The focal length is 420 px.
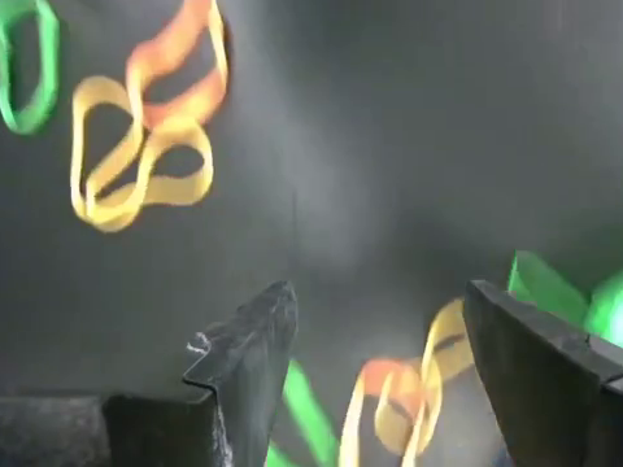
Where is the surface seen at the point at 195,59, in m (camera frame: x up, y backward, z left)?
(0.091, -0.225, 0.060)

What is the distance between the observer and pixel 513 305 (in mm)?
86

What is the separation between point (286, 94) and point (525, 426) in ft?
0.60

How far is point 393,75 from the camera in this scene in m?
0.20

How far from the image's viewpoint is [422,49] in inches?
7.82

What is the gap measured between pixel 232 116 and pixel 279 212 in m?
0.06

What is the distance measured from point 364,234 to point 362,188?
2.2 cm

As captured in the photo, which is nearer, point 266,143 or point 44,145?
point 266,143

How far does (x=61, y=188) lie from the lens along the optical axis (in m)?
0.24

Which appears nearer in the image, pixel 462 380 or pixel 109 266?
pixel 462 380

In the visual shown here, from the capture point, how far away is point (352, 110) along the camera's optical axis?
0.21 m

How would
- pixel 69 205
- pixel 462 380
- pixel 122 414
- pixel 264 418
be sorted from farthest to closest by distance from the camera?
pixel 69 205, pixel 462 380, pixel 264 418, pixel 122 414

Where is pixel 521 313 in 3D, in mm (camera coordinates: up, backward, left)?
(-16, -82, -43)

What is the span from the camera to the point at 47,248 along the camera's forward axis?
0.24 m

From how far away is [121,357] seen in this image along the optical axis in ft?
0.76

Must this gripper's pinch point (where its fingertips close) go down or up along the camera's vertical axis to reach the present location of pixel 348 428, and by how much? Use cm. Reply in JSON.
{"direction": "down", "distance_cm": 7.7}

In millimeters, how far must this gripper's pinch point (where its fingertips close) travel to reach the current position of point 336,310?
100

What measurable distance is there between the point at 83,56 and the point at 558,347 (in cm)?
26.7

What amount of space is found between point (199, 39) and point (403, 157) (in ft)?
0.41

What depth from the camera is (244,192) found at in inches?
8.58

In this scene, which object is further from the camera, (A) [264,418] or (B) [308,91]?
(B) [308,91]

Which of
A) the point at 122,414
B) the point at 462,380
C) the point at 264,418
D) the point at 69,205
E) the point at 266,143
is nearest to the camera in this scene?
the point at 122,414

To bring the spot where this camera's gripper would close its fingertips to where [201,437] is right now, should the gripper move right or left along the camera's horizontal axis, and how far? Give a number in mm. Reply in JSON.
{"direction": "left", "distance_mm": 34}

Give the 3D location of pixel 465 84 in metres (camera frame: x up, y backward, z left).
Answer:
(0.071, -0.194, -0.073)

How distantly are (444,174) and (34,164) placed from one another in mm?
223

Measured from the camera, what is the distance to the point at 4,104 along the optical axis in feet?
0.82

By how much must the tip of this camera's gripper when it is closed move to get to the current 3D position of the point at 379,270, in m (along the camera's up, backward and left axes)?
(0.000, -0.094, -0.013)
